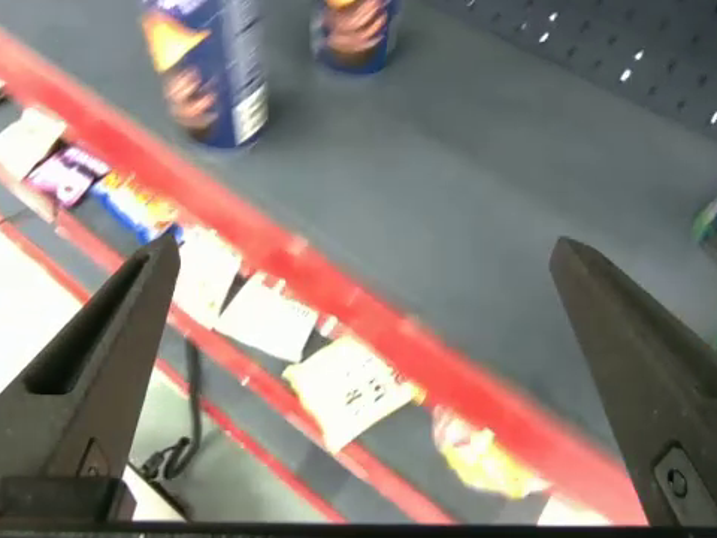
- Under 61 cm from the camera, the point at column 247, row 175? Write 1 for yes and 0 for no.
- 1
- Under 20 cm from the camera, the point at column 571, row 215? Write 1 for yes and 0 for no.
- 0
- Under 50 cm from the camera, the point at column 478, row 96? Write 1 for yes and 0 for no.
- 1
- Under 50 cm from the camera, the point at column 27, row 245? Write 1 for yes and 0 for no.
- 0
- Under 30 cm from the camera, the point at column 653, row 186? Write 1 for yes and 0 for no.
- 0
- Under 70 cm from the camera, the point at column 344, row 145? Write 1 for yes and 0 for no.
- 1
